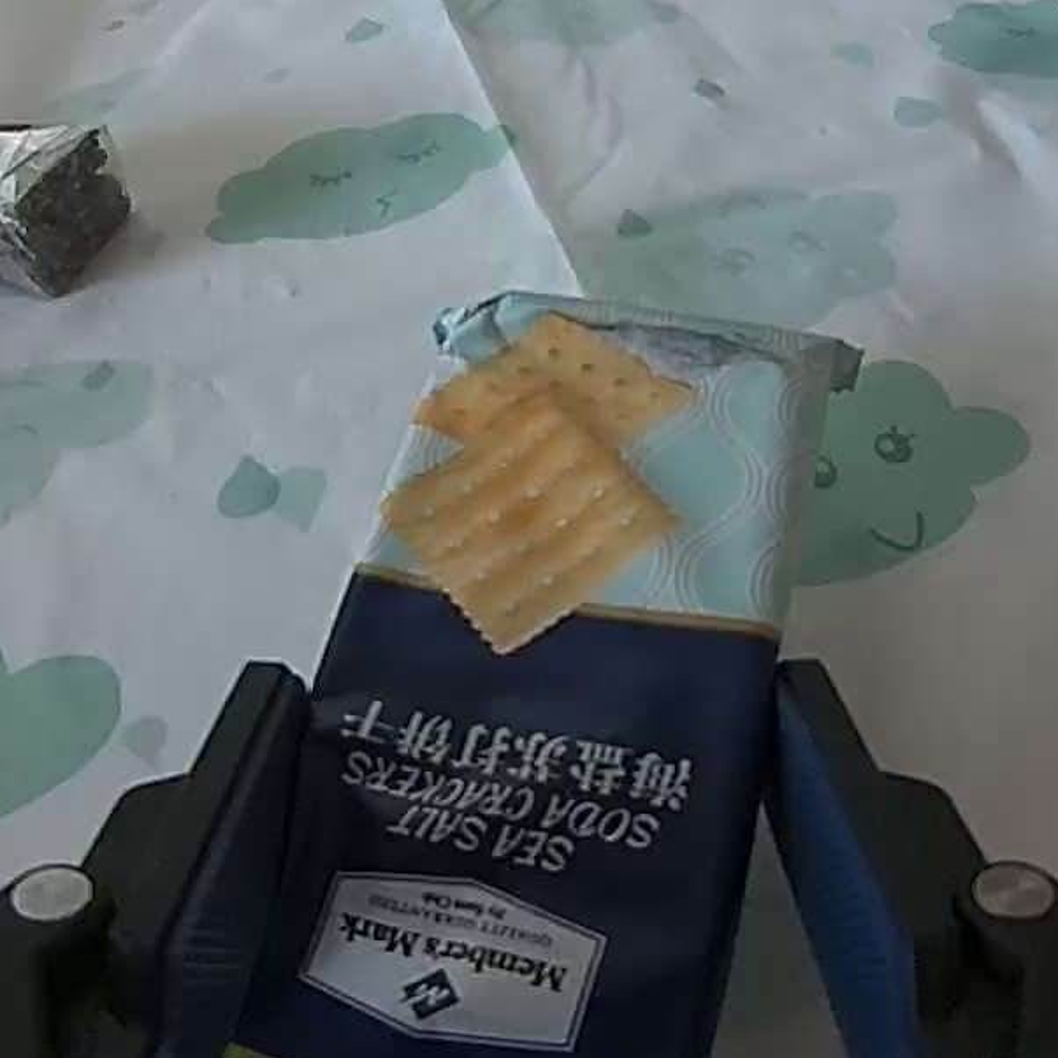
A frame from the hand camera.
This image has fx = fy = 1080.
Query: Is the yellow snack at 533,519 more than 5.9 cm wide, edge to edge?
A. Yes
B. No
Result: B
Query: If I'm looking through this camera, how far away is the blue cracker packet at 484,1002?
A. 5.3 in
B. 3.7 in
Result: B
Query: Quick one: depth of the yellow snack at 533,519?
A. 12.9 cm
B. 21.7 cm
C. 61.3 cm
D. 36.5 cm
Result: A
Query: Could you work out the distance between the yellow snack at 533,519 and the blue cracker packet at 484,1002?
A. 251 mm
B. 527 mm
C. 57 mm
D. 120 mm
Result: C
